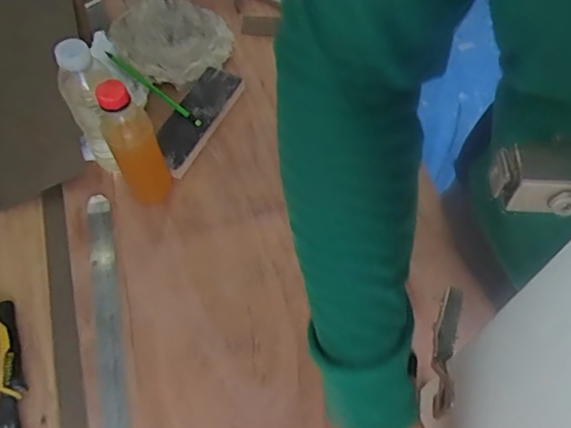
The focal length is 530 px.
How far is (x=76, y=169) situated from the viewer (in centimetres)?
71.9

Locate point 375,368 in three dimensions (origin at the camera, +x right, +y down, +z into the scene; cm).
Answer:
(6.1, 10.4, 35.3)

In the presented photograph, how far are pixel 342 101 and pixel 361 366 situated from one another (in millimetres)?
176

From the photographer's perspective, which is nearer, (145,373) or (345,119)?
(345,119)

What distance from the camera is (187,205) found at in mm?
670

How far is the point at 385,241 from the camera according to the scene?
35.4 cm

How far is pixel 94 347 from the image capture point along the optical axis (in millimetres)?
597

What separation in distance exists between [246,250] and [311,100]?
33.1cm

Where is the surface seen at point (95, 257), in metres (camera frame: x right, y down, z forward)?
(-0.223, 0.052, 0.639)

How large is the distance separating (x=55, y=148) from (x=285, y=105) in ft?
1.418

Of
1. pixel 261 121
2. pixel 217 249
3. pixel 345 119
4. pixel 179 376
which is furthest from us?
pixel 261 121

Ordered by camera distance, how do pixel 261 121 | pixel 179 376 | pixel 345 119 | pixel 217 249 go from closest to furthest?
pixel 345 119 < pixel 179 376 < pixel 217 249 < pixel 261 121

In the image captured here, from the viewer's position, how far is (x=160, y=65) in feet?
2.547

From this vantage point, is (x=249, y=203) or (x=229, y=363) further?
(x=249, y=203)

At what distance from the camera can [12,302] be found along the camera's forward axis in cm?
61.3

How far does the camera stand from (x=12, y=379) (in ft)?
1.854

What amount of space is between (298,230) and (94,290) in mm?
353

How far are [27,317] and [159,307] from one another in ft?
0.489

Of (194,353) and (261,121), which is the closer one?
(194,353)

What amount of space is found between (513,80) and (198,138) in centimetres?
49.8

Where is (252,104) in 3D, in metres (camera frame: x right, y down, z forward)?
(-0.048, -0.160, 0.775)

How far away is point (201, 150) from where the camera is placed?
0.716 metres

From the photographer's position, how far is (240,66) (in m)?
0.804
